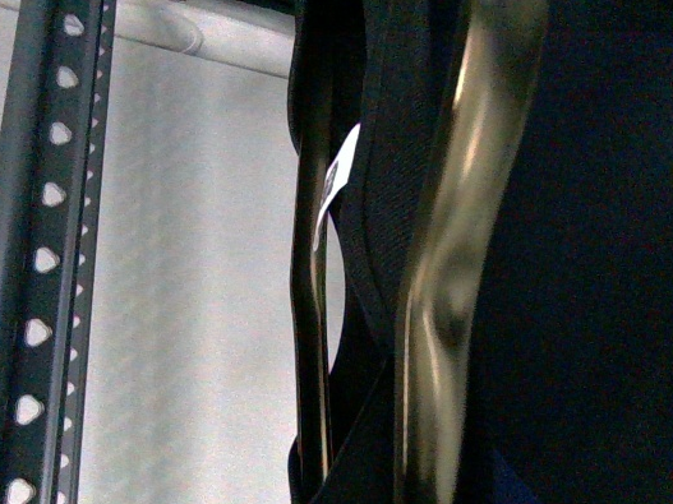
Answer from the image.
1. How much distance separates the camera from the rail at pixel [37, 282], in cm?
37.4cm.
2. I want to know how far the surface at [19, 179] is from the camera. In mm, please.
375mm.
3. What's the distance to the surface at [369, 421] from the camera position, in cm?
7.2cm.
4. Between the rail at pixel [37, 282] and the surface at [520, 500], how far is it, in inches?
15.6in.
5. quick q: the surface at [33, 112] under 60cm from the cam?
Yes.
